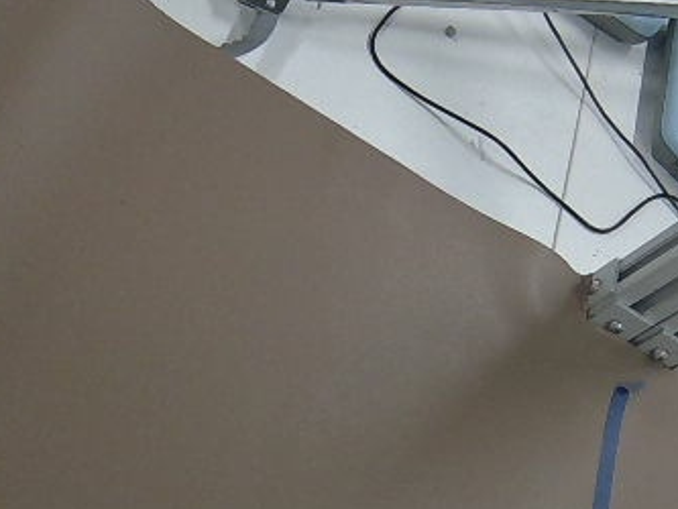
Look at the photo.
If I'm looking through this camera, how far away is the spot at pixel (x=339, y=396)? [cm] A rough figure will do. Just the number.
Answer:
43
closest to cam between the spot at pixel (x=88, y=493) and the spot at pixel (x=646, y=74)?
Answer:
spot at pixel (x=88, y=493)
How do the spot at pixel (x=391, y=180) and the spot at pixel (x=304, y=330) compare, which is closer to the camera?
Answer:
spot at pixel (x=304, y=330)
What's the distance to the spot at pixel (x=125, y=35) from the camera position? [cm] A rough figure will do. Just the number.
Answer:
47
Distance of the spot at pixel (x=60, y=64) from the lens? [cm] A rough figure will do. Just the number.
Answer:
44
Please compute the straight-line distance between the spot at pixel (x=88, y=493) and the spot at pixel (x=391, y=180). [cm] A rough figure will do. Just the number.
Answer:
24
